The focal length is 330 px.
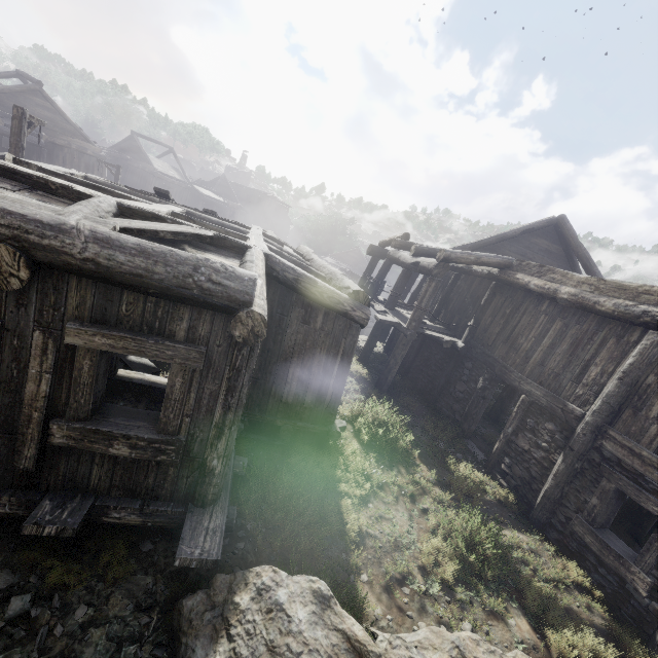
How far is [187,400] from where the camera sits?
12.6 ft

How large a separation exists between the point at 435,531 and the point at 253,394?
13.9ft

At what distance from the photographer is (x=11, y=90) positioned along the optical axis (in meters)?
21.7

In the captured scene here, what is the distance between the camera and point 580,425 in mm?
6969

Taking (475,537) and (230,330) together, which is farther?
(475,537)

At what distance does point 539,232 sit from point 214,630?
18.1 metres

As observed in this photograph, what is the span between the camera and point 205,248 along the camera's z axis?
17.0 ft

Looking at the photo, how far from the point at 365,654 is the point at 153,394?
192 inches

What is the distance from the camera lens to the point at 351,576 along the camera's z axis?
4.64 meters

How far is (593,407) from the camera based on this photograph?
682 cm

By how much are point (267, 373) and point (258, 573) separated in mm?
3550

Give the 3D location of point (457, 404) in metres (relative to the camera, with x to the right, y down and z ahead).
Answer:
(4.16, 2.46, 10.70)

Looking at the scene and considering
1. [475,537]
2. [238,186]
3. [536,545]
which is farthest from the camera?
[238,186]

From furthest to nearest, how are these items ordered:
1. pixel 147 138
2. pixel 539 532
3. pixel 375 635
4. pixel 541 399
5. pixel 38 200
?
pixel 147 138 → pixel 541 399 → pixel 539 532 → pixel 38 200 → pixel 375 635

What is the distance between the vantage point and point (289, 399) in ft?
21.9

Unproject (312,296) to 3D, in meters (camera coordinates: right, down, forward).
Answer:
(-0.32, -0.61, 6.20)

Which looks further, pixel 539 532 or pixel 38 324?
pixel 539 532

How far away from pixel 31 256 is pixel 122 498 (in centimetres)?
289

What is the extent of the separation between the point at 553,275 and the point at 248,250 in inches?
323

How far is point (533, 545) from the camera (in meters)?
6.52

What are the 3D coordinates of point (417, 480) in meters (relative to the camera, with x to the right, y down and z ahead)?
(1.97, 3.37, 7.30)

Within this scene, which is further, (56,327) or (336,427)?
(336,427)

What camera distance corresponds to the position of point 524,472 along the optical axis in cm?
787
